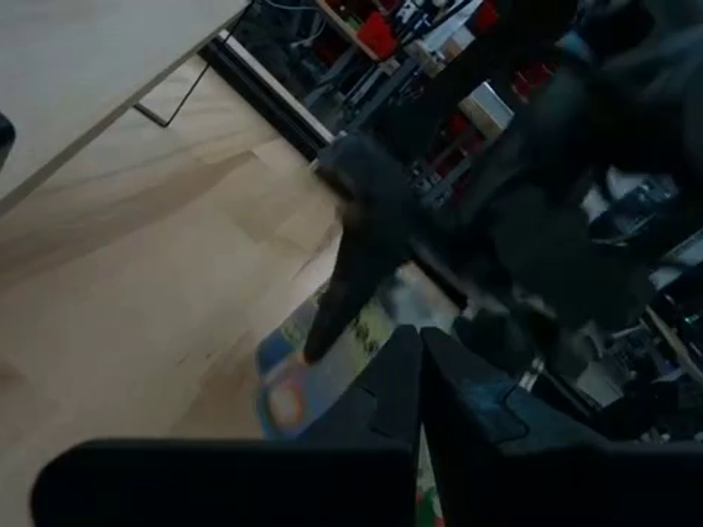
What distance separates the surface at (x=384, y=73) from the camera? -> 302.1 centimeters.
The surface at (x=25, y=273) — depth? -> 27.8 centimeters.
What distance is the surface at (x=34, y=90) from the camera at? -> 15.4 centimeters.
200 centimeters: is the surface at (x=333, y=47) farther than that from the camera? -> Yes.
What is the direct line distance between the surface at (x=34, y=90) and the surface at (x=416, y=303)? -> 18.0 centimeters.
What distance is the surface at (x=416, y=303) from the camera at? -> 24.8 centimeters.
